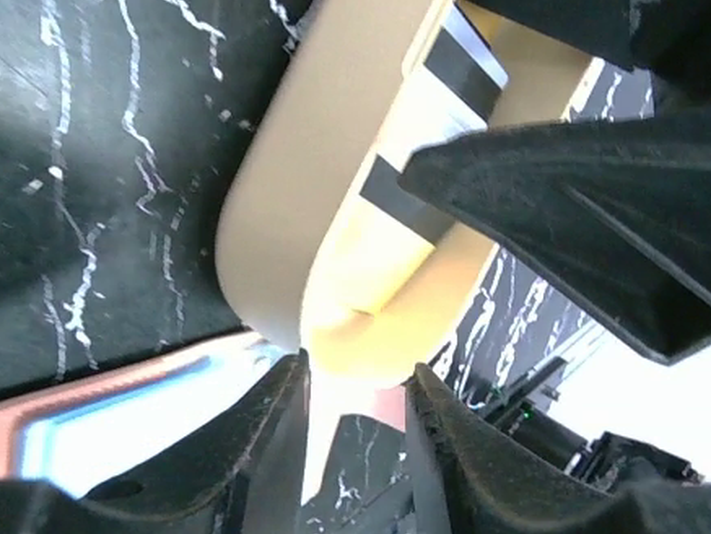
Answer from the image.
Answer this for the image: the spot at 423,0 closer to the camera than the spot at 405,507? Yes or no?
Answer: Yes.
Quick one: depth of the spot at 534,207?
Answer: 14.7cm.
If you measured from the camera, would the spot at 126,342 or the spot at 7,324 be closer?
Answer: The spot at 7,324.
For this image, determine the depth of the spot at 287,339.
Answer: 17.9cm.
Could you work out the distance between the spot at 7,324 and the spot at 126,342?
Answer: 3.5cm.
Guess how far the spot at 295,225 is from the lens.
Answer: 16.1cm.
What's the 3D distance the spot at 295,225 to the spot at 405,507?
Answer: 33.1cm.
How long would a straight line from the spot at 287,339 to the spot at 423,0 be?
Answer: 9.4cm.
